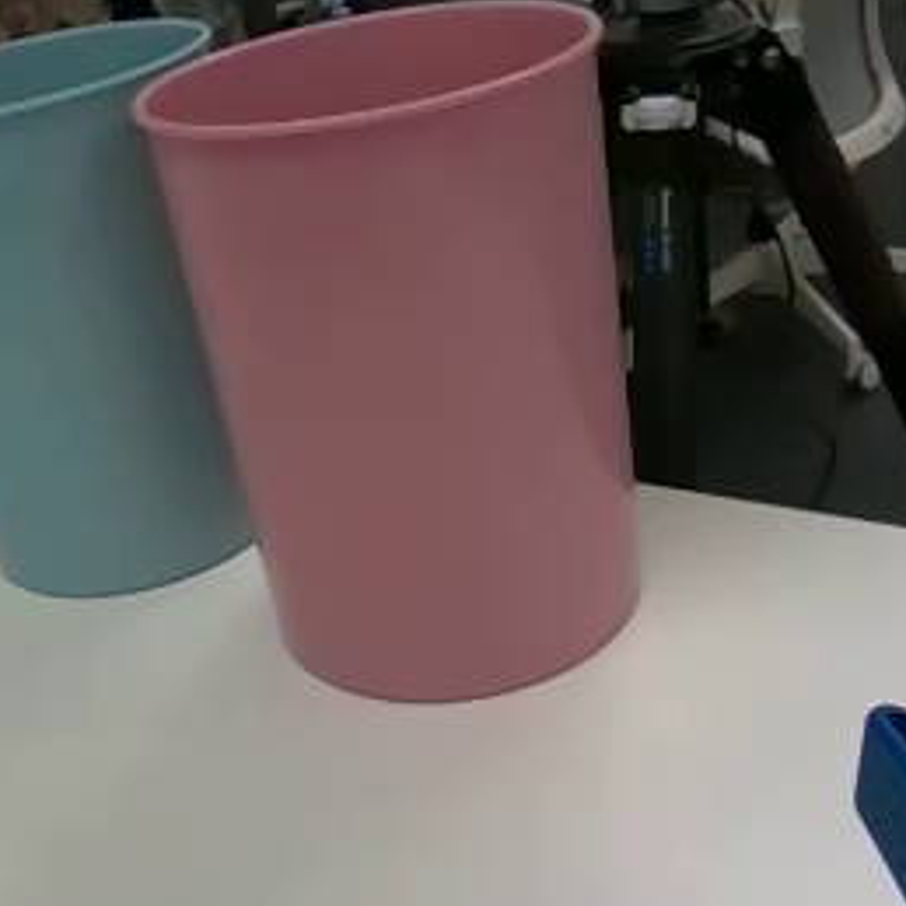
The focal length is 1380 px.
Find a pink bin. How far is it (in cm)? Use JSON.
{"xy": [404, 299], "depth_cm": 42.8}
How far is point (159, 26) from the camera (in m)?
0.63
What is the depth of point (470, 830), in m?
0.43
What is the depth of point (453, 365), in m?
0.44
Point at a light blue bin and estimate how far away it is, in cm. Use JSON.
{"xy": [26, 229], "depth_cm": 52.8}
